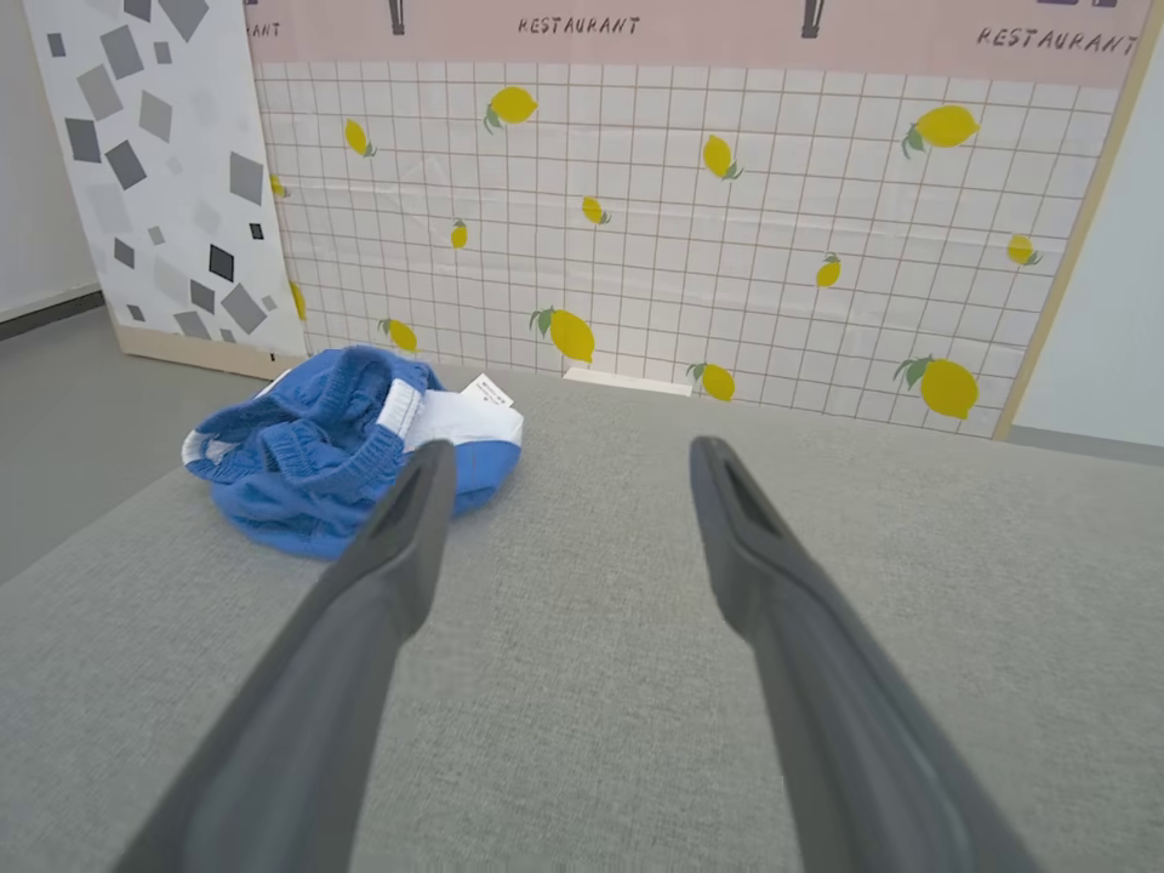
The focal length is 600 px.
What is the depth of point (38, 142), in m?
1.51
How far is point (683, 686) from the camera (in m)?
0.24
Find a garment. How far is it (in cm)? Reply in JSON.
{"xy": [300, 452], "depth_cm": 30.3}
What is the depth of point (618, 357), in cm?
103.2
